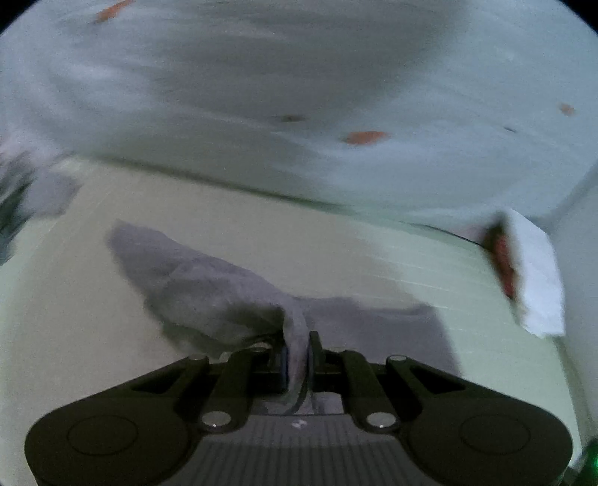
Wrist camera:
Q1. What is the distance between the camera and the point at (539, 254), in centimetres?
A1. The point at (539, 254) sits about 54.7 centimetres away.

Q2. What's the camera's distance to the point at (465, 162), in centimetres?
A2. Roughly 41.9 centimetres.

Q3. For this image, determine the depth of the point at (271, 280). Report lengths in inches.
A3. 14.5 inches, roughly.

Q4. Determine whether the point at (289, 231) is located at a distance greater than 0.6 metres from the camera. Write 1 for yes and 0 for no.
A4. 0

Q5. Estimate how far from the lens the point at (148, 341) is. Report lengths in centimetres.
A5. Roughly 25.2 centimetres.

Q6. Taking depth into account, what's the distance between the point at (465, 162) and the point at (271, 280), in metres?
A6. ~0.409 metres

